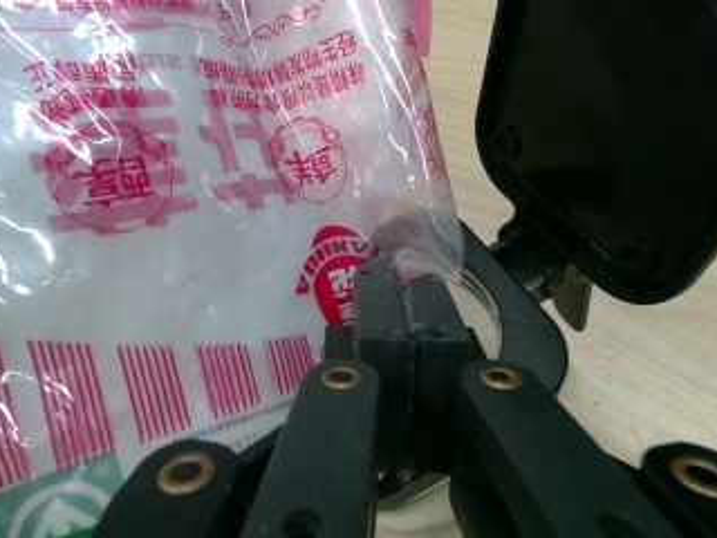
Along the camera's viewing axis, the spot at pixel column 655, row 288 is 107 millimeters out.
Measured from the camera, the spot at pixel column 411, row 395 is 81 millimeters away.
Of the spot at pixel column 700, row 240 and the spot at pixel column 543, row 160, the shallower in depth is the spot at pixel column 700, row 240.
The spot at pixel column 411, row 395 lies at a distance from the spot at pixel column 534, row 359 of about 55 millimeters.
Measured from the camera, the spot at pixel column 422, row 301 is 92 millimeters away.
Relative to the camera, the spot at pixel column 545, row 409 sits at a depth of 65 millimeters.
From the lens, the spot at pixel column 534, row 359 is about 123 millimeters away.
